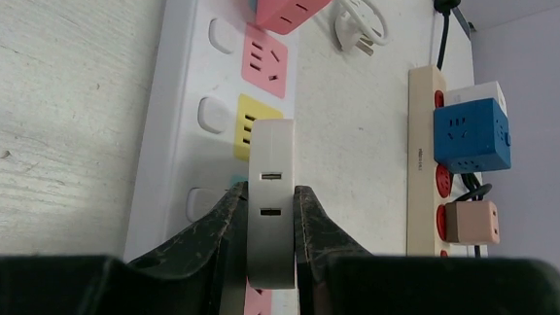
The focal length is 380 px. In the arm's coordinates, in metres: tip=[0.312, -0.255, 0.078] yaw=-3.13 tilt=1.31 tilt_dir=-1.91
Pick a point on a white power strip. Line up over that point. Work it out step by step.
White power strip: at (202, 59)
Going straight down, the gripper lands at: (212, 200)
Gap right in the image: about -0.012 m
Gap up in the image: about 0.064 m
Image right, in the arm's axes = (cos(yaw), sin(yaw)) = (cos(-3.13), sin(-3.13)) = (-1.000, -0.012)
Image up, in the arm's axes = (-sin(yaw), cos(yaw)) = (0.012, -1.000)
Move = gap right * image right + gap up * image up = -0.012 * (-1.000, -0.012) + 0.064 * (0.012, -1.000) = (0.013, -0.064) m
Target = tip + move = (0.312, -0.255) + (0.013, -0.064) = (0.325, -0.319) m
Length of the move = sqrt(0.013^2 + (-0.064)^2) = 0.065 m
Lined up already (within 0.02 m)? 0.065 >= 0.02, so no
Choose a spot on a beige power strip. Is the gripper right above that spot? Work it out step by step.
Beige power strip: at (423, 157)
Going straight down, the gripper lands at: (212, 200)
Gap right in the image: about 0.285 m
Gap up in the image: about 0.074 m
Image right, in the arm's axes = (cos(yaw), sin(yaw)) = (cos(-3.13), sin(-3.13)) = (-1.000, -0.012)
Image up, in the arm's axes = (-sin(yaw), cos(yaw)) = (0.012, -1.000)
Move = gap right * image right + gap up * image up = 0.285 * (-1.000, -0.012) + 0.074 * (0.012, -1.000) = (-0.284, -0.077) m
Target = tip + move = (0.312, -0.255) + (-0.284, -0.077) = (0.028, -0.332) m
Length of the move = sqrt((-0.284)^2 + (-0.077)^2) = 0.294 m
Lined up (within 0.02 m)? 0.294 >= 0.02, so no
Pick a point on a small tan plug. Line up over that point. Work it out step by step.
Small tan plug: at (472, 223)
Going straight down, the gripper lands at: (212, 200)
Gap right in the image: about 0.294 m
Gap up in the image: about 0.005 m, after correcting for the viewing angle (in raw pixels, the point is below the landing spot)
Image right, in the arm's axes = (cos(yaw), sin(yaw)) = (cos(-3.13), sin(-3.13)) = (-1.000, -0.012)
Image up, in the arm's axes = (-sin(yaw), cos(yaw)) = (0.012, -1.000)
Move = gap right * image right + gap up * image up = 0.294 * (-1.000, -0.012) + 0.005 * (0.012, -1.000) = (-0.294, -0.009) m
Target = tip + move = (0.312, -0.255) + (-0.294, -0.009) = (0.018, -0.264) m
Length of the move = sqrt((-0.294)^2 + (-0.009)^2) = 0.294 m
Lined up already (within 0.02 m)? 0.294 >= 0.02, so no
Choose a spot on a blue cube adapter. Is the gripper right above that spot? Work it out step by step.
Blue cube adapter: at (472, 130)
Going straight down, the gripper lands at: (212, 200)
Gap right in the image: about 0.281 m
Gap up in the image: about 0.094 m
Image right, in the arm's axes = (cos(yaw), sin(yaw)) = (cos(-3.13), sin(-3.13)) = (-1.000, -0.012)
Image up, in the arm's axes = (-sin(yaw), cos(yaw)) = (0.012, -1.000)
Move = gap right * image right + gap up * image up = 0.281 * (-1.000, -0.012) + 0.094 * (0.012, -1.000) = (-0.280, -0.097) m
Target = tip + move = (0.312, -0.255) + (-0.280, -0.097) = (0.032, -0.352) m
Length of the move = sqrt((-0.280)^2 + (-0.097)^2) = 0.296 m
Lined up (within 0.02 m)? 0.296 >= 0.02, so no
